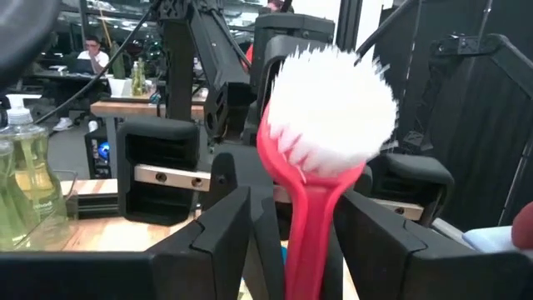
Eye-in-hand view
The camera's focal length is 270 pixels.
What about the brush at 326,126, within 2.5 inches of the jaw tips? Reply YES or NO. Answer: YES
